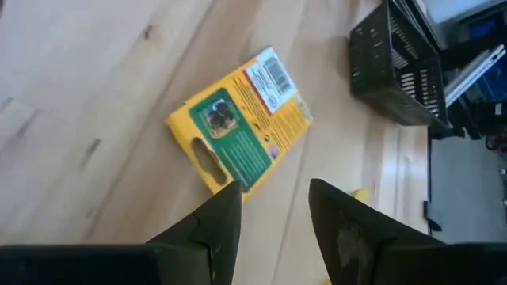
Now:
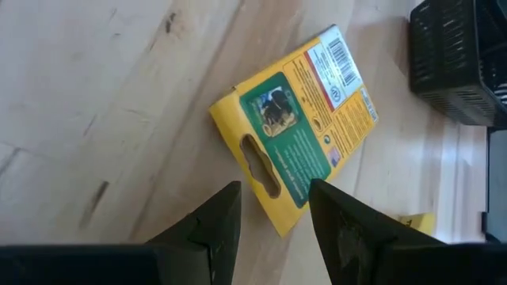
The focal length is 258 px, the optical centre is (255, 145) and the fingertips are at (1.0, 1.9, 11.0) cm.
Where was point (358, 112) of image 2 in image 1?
[294, 114]
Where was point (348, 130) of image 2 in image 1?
[285, 129]
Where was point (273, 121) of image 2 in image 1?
[218, 126]
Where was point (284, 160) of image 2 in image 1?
[229, 156]
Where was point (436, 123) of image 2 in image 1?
[376, 122]
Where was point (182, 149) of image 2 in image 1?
[143, 148]
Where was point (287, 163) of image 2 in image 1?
[232, 158]
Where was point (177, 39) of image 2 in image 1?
[153, 45]
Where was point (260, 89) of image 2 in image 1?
[205, 102]
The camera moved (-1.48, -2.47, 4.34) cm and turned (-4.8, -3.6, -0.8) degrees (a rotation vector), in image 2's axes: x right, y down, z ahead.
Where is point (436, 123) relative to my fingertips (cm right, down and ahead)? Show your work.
Match in image 1: (376, 122)
Lens distortion: small
Corrected for the turn = (376, 122) rotated by (4.8, 3.6, 0.8) degrees = (398, 101)
Parallax in x = 398 - 436 = -38 px
Pixels from centre = 398 - 255 = 143 px
Depth = (focal length · move right - pixels from centre · move ahead) / parallax = (258 · (-1.48) - 143 · 4.34) / (-38) = (-381.84 - 620.62) / (-38) = -1002.46 / (-38) = 26.4 cm
Right of the camera ≈ 18.8 cm
Down from the camera ≈ -2.2 cm
From the fingertips = (right, down, depth) - fingertips = (18.8, -2.2, 26.4) - (1.0, 1.9, 11.0) = (17.8, -4.1, 15.4) cm
If I closed now, would that point be between the fingertips? no
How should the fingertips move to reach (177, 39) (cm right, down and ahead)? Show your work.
Match in image 1: (153, 45)
Lens distortion: small, but the point shifts too little to triangulate reliably
Estimated depth ≈ 10.7 cm
Right of the camera = (x - centre x) · depth / focal length = (177 - 255) · 10.7 / 258 = -3.2 cm
Down from the camera = (y - centre y) · depth / focal length = (39 - 145) · 10.7 / 258 = -4.4 cm
From the fingertips = (right, down, depth) - fingertips = (-3.2, -4.4, 10.7) - (1.0, 1.9, 11.0) = (-4.2, -6.3, -0.3) cm
If I closed now, would that point be between the fingertips? no
